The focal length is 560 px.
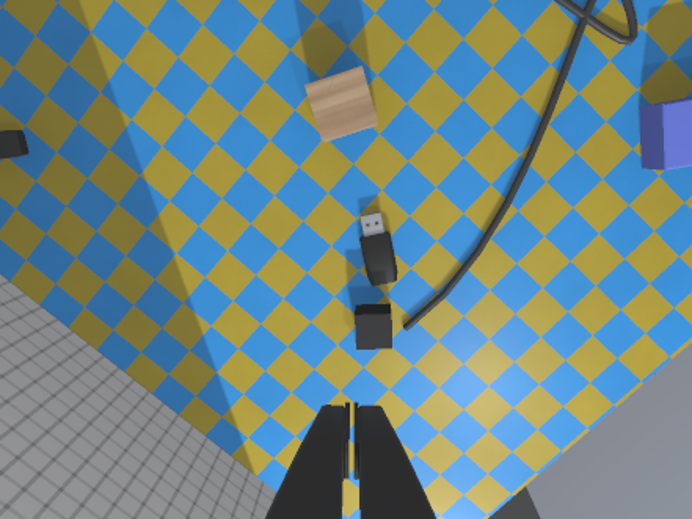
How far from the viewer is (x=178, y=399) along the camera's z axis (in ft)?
1.172

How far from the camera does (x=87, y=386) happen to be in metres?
0.461

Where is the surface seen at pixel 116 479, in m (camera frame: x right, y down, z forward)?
(-0.169, 0.162, 0.404)

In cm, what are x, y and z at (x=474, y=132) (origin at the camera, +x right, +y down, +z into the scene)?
(7.2, -7.0, 31.7)

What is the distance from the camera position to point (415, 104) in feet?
1.036

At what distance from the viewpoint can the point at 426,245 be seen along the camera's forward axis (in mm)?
331

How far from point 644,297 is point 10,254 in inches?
15.05

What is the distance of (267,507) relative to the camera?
50.1 cm

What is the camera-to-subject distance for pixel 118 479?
1.330ft

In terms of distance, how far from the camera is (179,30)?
0.314 m

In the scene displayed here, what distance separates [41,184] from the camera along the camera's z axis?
13.13 inches
